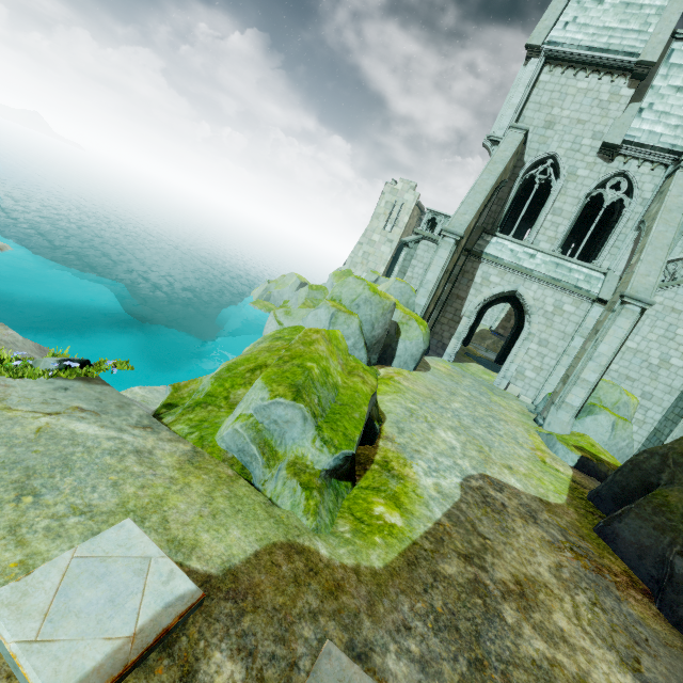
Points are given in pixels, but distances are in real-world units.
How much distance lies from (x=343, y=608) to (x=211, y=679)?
1383 mm

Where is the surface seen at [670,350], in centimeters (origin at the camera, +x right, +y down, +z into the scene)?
(1550, 43, 1608)

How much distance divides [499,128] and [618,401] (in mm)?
14135

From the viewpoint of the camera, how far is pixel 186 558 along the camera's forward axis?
123 inches

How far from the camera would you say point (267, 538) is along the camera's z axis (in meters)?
3.71

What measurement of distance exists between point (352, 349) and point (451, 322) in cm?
1001

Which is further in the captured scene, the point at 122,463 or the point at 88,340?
the point at 88,340

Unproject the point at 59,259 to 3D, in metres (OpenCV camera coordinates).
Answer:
(-49.05, -14.19, 59.34)

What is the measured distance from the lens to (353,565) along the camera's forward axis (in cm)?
399

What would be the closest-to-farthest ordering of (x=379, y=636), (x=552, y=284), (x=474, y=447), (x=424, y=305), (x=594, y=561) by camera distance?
1. (x=379, y=636)
2. (x=594, y=561)
3. (x=474, y=447)
4. (x=424, y=305)
5. (x=552, y=284)

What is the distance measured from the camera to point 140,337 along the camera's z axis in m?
29.3

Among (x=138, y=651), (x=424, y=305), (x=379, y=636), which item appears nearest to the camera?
(x=138, y=651)

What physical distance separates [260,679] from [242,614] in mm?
472

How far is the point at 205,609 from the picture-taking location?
2795mm

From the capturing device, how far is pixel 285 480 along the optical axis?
4621 mm

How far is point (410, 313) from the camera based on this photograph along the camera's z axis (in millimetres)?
13922

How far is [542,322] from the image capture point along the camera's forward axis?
16953 millimetres

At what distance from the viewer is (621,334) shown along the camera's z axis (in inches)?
484

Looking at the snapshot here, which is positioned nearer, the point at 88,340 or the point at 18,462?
the point at 18,462

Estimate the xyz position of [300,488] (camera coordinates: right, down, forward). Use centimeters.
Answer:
(-54, 194, 452)

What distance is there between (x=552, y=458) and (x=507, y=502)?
484 centimetres

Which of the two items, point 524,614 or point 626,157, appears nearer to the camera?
point 524,614

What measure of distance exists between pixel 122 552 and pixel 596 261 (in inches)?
801
